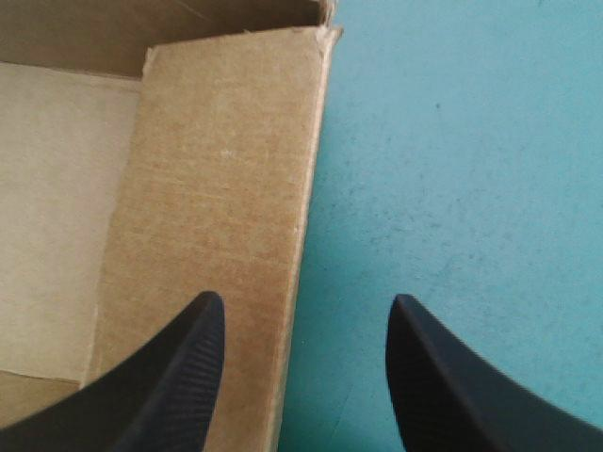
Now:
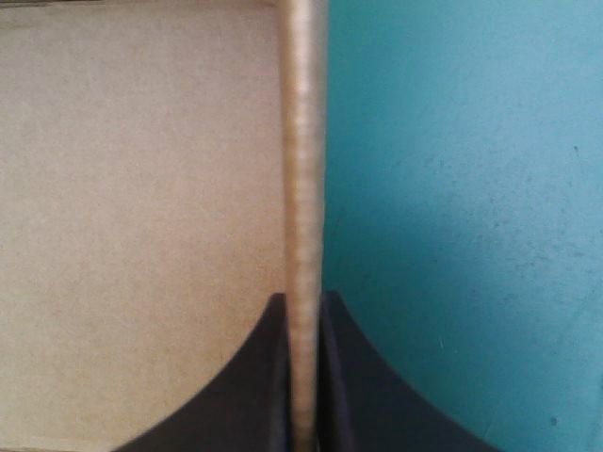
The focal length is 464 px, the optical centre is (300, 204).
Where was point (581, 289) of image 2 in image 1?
[436, 263]
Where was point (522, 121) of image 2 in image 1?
[382, 68]
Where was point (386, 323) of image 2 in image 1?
hidden
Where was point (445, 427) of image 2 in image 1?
on the gripper
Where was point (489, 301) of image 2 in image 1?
[343, 281]
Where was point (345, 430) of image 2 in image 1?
on the gripper
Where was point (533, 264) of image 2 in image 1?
[390, 236]
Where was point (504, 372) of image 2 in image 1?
[357, 360]
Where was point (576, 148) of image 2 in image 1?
[436, 105]
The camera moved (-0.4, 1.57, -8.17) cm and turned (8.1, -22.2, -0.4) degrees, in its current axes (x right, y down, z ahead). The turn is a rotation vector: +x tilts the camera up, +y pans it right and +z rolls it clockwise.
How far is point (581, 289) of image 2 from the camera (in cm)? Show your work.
Match in image 1: (436, 263)
Lens distortion: small
Without the rotation = (436, 263) rotated by (-8.1, 22.2, 0.4) degrees = (679, 356)
Disparity in x = 679 − 581 = 98 px
Pixels from centre = 679 − 300 = 379 px
Depth = (focal length × move right − pixels from centre × move ahead) ÷ disparity = (464 × (-0.4) − 379 × (-8.17)) ÷ 98 = (-185.6 − (-3096.43)) ÷ 98 = 2910.83 ÷ 98 = 29.7 cm
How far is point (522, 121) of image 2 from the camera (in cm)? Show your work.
Match in image 1: (382, 68)
Lens distortion: small
Without the rotation = (382, 68) rotated by (-8.1, 22.2, 0.4) degrees = (587, 123)
Disparity in x = 587 − 522 = 65 px
Pixels from centre = 587 − 300 = 287 px
Depth = (focal length × move right − pixels from centre × move ahead) ÷ disparity = (464 × (-0.4) − 287 × (-8.17)) ÷ 65 = (-185.6 − (-2344.79)) ÷ 65 = 2159.19 ÷ 65 = 33.2 cm
